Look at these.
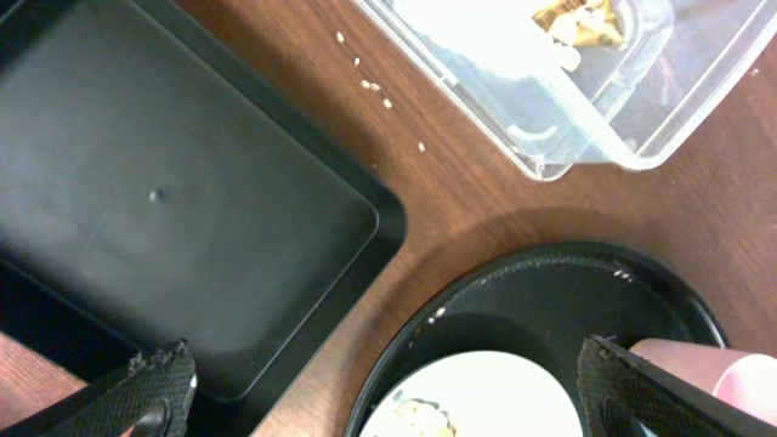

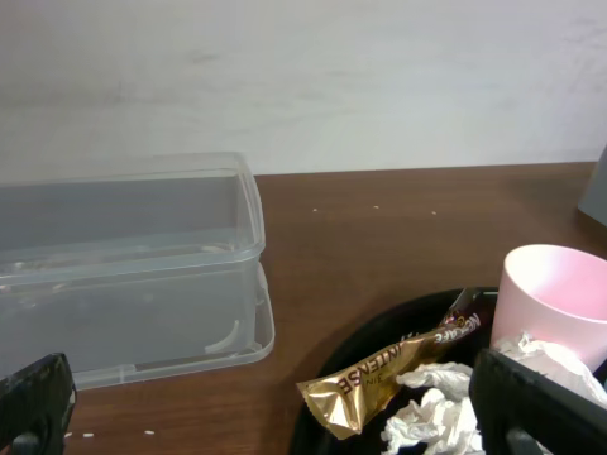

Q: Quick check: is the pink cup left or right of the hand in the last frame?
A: right
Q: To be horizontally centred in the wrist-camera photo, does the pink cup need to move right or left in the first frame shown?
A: left
